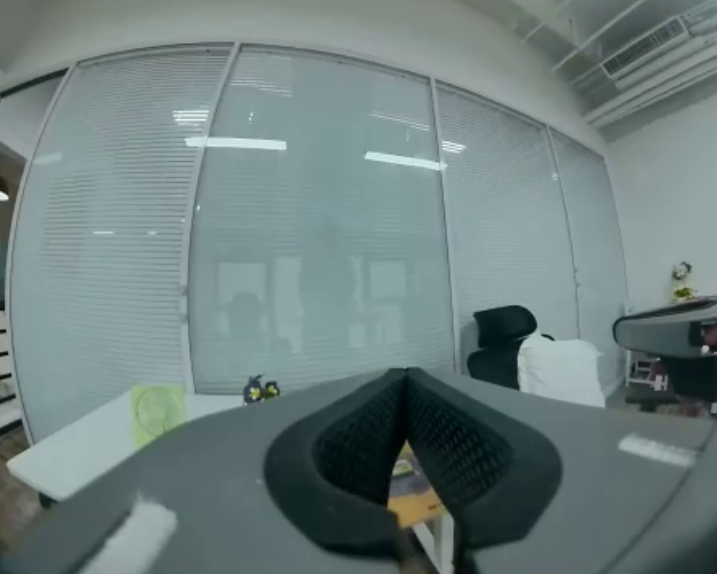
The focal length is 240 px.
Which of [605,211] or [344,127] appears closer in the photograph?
[344,127]

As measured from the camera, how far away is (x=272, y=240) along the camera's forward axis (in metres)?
0.895

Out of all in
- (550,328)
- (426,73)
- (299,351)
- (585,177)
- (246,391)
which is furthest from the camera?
(585,177)

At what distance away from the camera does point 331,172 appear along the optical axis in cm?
94.2

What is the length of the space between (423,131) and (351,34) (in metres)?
0.756

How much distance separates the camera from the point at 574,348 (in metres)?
0.769

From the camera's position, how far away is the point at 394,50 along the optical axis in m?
1.011

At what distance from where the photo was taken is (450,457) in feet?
0.250

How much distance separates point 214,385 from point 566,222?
7.133ft

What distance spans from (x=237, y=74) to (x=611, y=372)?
3343mm

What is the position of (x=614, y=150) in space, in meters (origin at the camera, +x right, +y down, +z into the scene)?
(2.692, -1.396, 1.417)

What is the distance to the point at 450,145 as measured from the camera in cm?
107.2

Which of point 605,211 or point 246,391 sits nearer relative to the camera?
point 246,391

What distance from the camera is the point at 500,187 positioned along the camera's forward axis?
1135mm

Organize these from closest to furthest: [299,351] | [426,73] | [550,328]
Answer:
[299,351]
[426,73]
[550,328]

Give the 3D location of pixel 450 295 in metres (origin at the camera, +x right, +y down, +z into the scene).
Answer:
(0.414, 0.044, 1.046)

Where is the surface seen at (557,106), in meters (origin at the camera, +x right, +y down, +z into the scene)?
(1.730, -1.599, 1.331)

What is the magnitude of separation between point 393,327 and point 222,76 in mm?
1354

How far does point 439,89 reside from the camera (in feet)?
3.508

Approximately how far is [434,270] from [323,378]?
0.635 m

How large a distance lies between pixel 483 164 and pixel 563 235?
0.804 m

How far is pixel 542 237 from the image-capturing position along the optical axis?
3.937 ft

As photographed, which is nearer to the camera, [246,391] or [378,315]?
[246,391]
